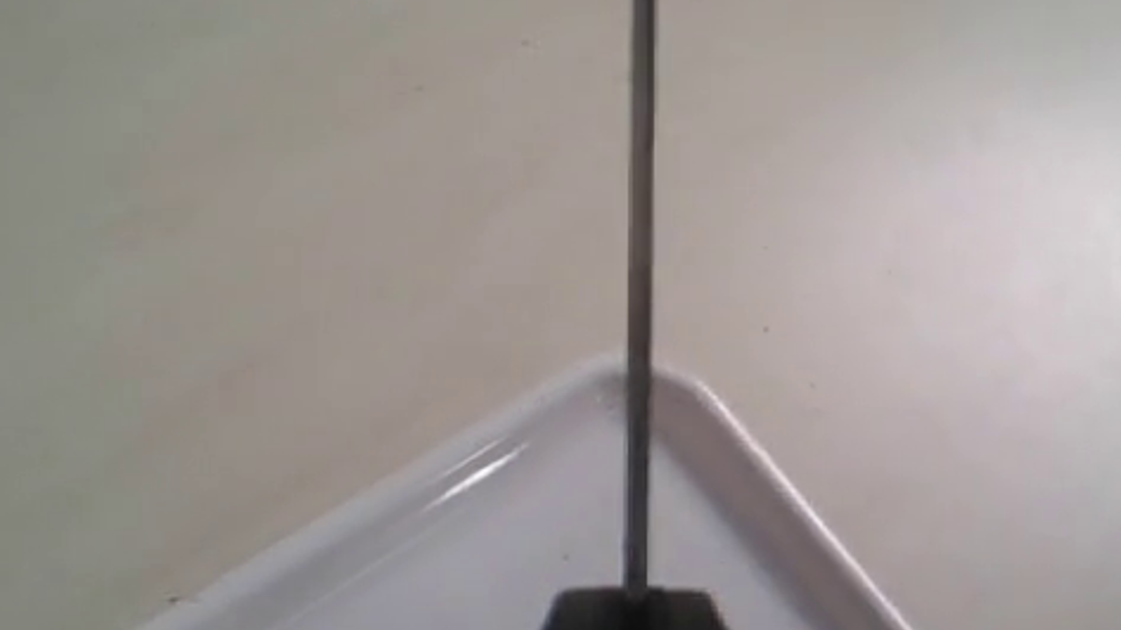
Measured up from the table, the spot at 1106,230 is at 0.0 centimeters.
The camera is 26.9 centimeters above the table.
